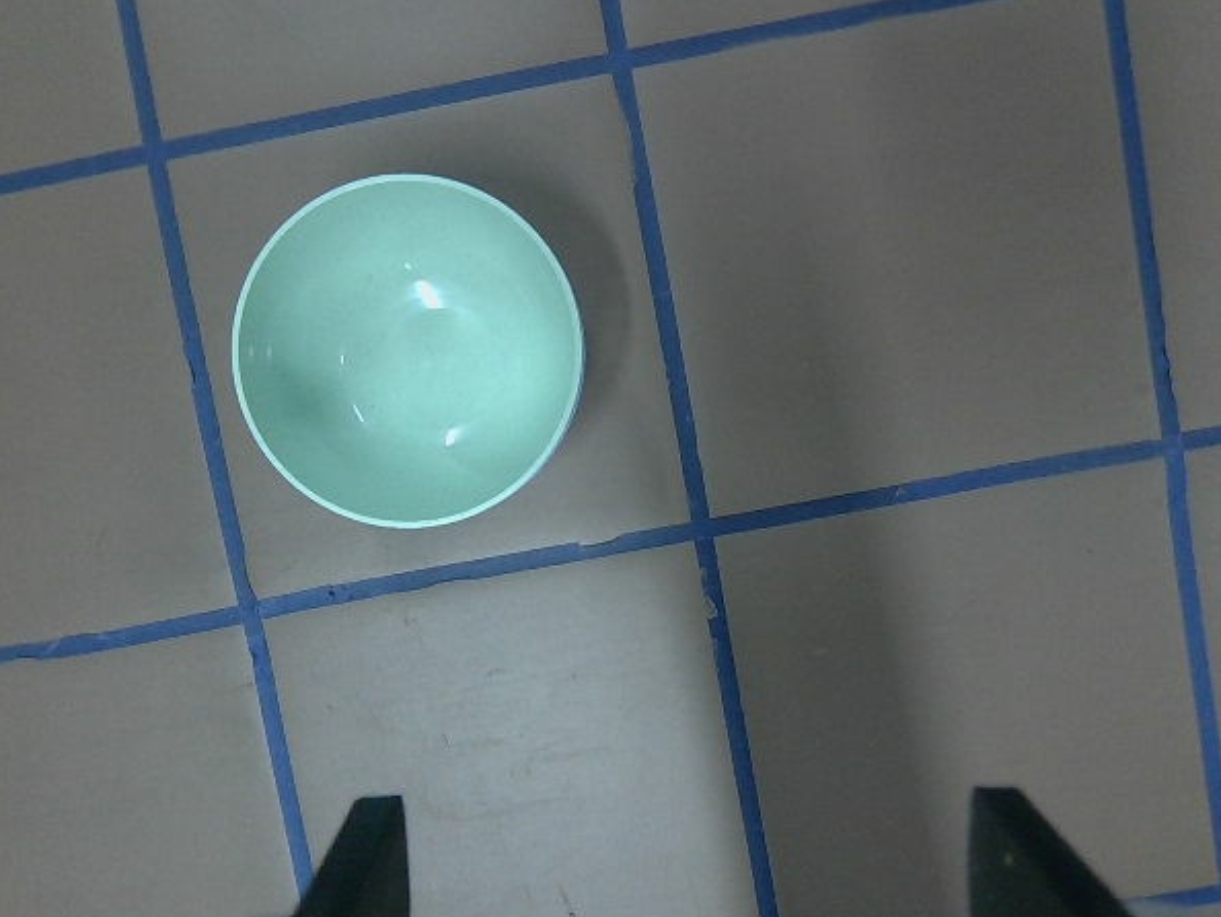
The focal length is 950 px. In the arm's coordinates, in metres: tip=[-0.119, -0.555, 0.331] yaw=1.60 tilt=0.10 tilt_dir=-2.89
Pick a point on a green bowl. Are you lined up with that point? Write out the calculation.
Green bowl: pixel (408, 338)
Going straight down, the gripper lands at: (652, 575)
Offset right in the picture ≈ -0.119 m
Offset up in the picture ≈ 0.123 m
Picture right, in the arm's axes = (cos(yaw), sin(yaw)) = (cos(1.60), sin(1.60)) = (-0.029, 1.000)
Picture up, in the arm's axes = (-sin(yaw), cos(yaw)) = (-1.000, -0.029)
Move = offset right × picture right + offset up × picture up = -0.119 × (-0.029, 1.000) + 0.123 × (-1.000, -0.029) = (-0.120, -0.123) m
Goal = tip + move = (-0.119, -0.555) + (-0.120, -0.123) = (-0.239, -0.678) m
Distance to move = √((-0.120)² + (-0.123)²) = 0.172 m
Lined up (within 0.02 m)? 0.172 ≥ 0.02, so no
